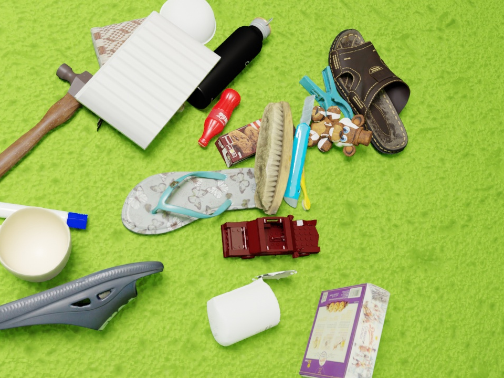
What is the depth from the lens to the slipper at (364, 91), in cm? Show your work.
Edges: (338, 34), (407, 142)
Physical span parallel to the image plane ≈ 24.8 cm
Span in pixels = √((407 - 338)² + (142 - 34)²) = 128 px
Focal length ≈ 480 px
Depth = focal length · physical span / span in pixels = 480 · 24.8 / 128 = 93.0 cm
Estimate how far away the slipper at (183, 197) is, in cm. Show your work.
Edges: (122, 208), (255, 189)
Physical span parallel to the image plane ≈ 22.3 cm
Span in pixels = √((255 - 122)² + (208 - 189)²) = 134 px
Depth = focal length · physical span / span in pixels = 480 · 22.3 / 134 = 79.9 cm
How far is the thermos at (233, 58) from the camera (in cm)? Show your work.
Edges: (270, 19), (189, 103)
Physical span parallel to the image plane ≈ 21.2 cm
Span in pixels = √((270 - 189)² + (103 - 19)²) = 117 px
Depth = focal length · physical span / span in pixels = 480 · 21.2 / 117 = 87.0 cm
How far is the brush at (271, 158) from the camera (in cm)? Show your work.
Edges: (278, 102), (268, 214)
Physical span parallel to the image plane ≈ 19.0 cm
Span in pixels = √((278 - 268)² + (214 - 102)²) = 112 px
Depth = focal length · physical span / span in pixels = 480 · 19.0 / 112 = 81.4 cm
